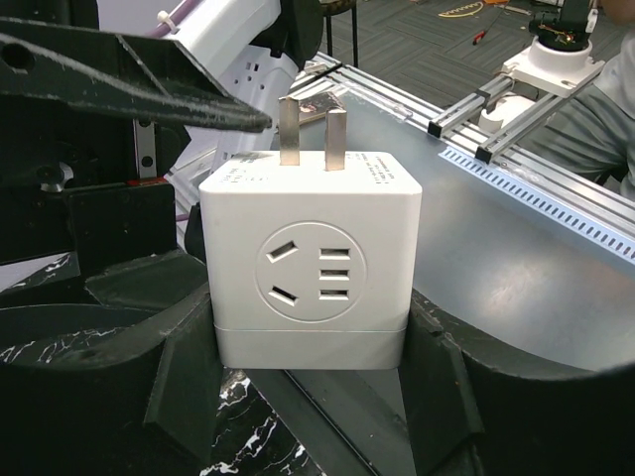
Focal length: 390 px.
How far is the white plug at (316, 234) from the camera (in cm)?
10.5
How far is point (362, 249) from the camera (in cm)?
10.5
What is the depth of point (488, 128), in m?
0.761
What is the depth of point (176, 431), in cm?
8.6
